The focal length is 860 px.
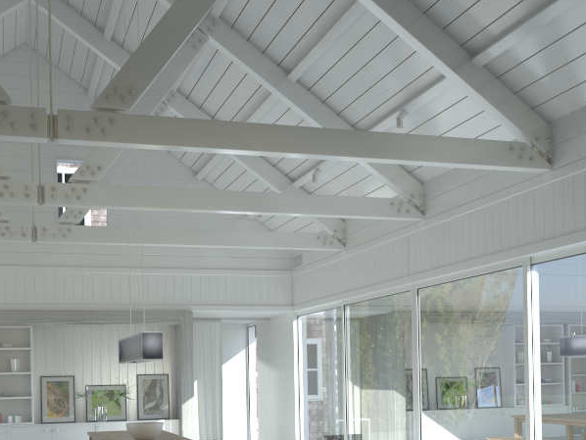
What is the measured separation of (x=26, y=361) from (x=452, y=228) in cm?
711

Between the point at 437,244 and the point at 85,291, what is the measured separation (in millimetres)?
5869

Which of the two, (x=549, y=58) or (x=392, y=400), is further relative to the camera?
(x=392, y=400)

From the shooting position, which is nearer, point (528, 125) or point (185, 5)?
point (185, 5)

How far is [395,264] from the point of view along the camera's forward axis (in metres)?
10.2

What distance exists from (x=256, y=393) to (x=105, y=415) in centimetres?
473

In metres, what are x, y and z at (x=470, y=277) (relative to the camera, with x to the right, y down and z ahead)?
(1.76, 0.57, 8.57)

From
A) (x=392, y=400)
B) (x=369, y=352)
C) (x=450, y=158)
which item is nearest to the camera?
(x=450, y=158)

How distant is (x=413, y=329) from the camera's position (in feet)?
31.7

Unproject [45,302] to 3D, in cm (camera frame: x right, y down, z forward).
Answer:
(-361, 119, 1257)

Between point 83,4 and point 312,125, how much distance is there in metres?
3.21

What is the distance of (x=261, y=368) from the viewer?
605 inches

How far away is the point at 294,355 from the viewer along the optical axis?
1361 centimetres

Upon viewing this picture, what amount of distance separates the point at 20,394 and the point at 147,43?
7.90 meters

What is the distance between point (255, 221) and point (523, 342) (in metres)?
6.79

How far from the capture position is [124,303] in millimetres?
12925

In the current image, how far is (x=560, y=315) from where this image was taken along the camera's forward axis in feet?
23.7

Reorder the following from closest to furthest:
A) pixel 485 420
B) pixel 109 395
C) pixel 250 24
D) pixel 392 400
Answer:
1. pixel 485 420
2. pixel 250 24
3. pixel 392 400
4. pixel 109 395

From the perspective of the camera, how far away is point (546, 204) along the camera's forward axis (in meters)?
7.41

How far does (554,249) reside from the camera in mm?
7249

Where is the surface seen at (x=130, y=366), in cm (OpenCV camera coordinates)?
(-250, 224, 1312)

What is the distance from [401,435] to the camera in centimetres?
984

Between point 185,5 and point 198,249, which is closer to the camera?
point 185,5
